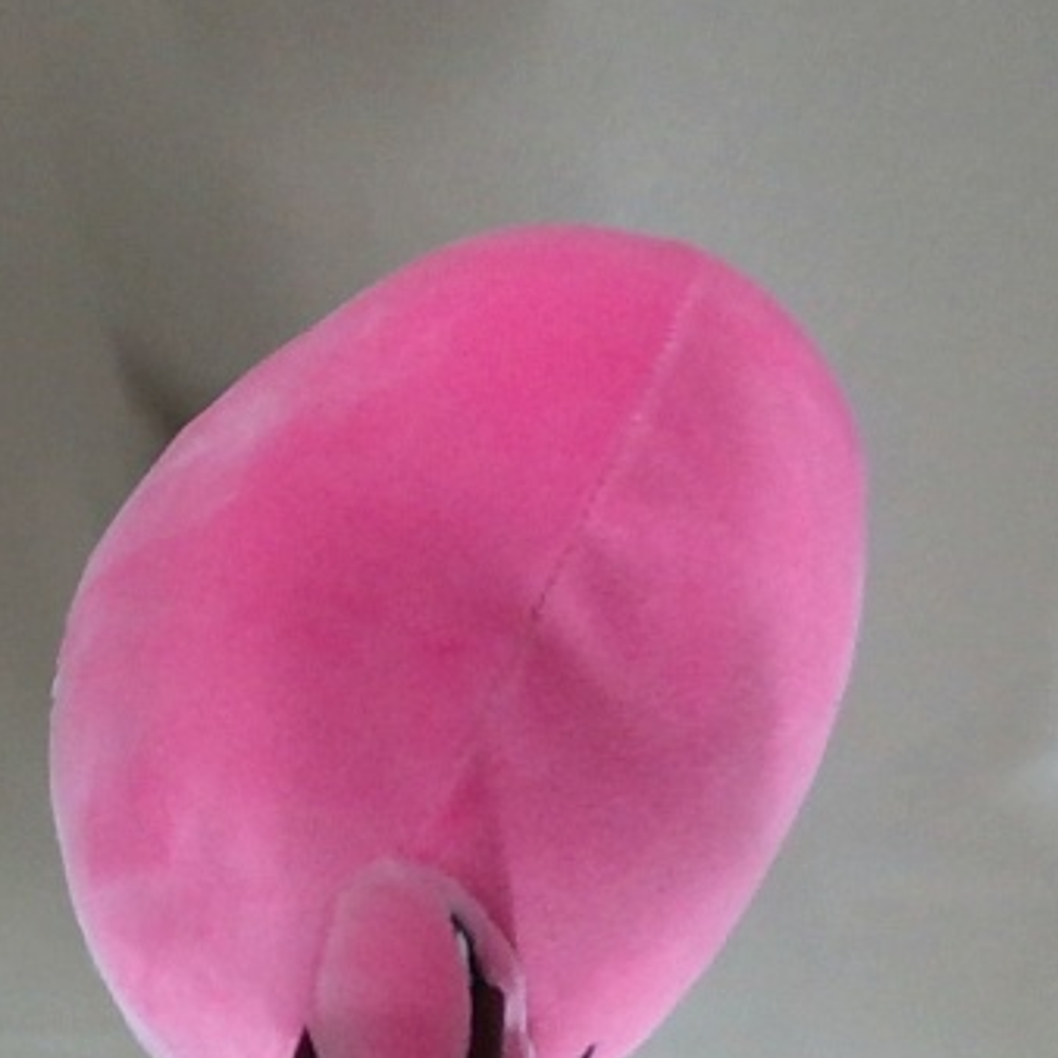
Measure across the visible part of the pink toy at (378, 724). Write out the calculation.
Real size ≈ 11.9 cm
Edge pixels: (107, 537), (712, 955)
Size in pixels = √((712 - 107)² + (955 - 537)²) = 735 px
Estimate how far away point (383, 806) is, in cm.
15.4
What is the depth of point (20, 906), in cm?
80.1
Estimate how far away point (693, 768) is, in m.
0.172
